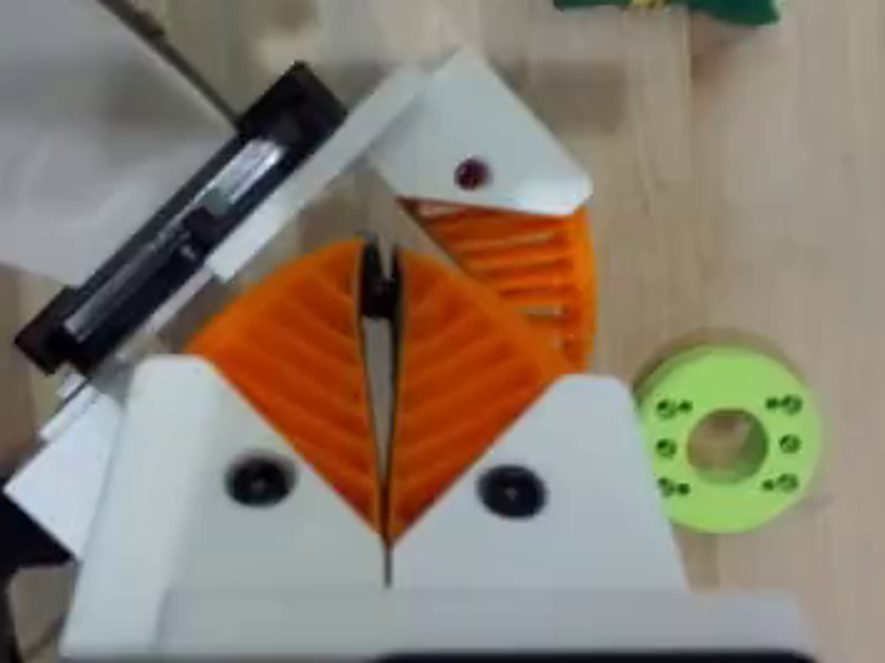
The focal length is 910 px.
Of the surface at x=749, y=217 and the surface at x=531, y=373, the surface at x=749, y=217 is lower.
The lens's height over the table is 16 in.
